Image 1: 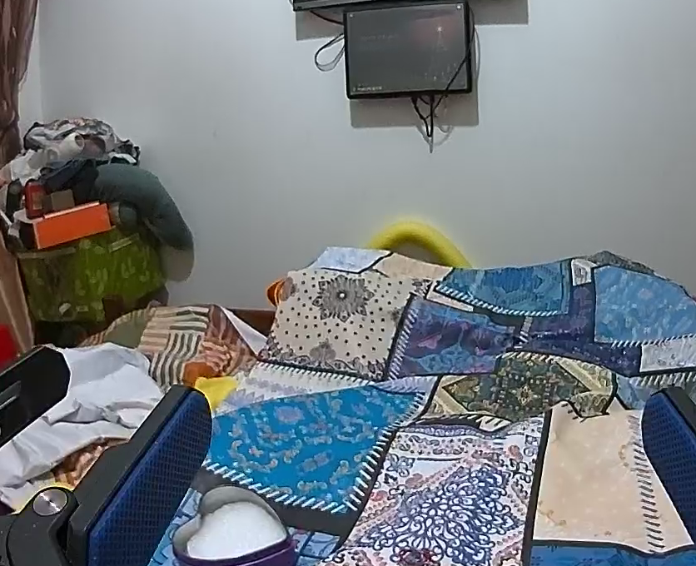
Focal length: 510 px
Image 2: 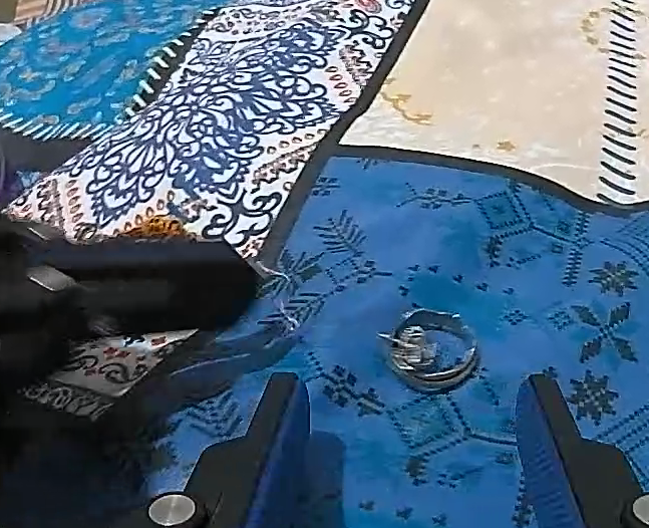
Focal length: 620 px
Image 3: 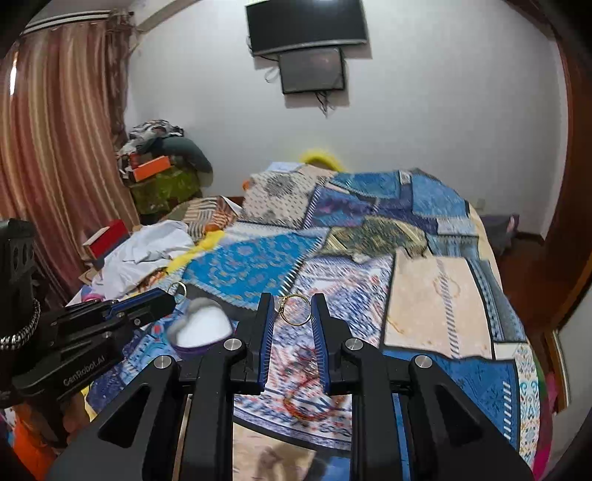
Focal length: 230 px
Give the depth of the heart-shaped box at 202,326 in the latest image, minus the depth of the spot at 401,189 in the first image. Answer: -1.37 m.
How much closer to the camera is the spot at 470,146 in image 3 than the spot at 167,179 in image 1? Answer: 0.87 m.
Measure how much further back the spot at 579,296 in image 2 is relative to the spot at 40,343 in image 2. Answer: Approx. 0.06 m.
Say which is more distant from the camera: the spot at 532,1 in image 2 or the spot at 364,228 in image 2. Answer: The spot at 532,1 in image 2.
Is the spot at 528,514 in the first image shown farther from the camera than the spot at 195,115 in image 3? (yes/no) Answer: No.
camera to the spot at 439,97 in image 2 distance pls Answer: Approx. 0.25 m.
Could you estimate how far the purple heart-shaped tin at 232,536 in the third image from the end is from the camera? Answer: Approx. 0.40 m.
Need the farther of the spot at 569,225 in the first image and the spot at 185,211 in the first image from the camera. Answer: The spot at 185,211 in the first image.
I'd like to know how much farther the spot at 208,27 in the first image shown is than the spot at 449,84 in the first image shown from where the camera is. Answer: Approx. 0.24 m.
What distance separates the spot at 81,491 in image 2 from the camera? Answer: Approx. 0.12 m.
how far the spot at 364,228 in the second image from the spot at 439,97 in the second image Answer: Approx. 0.09 m.
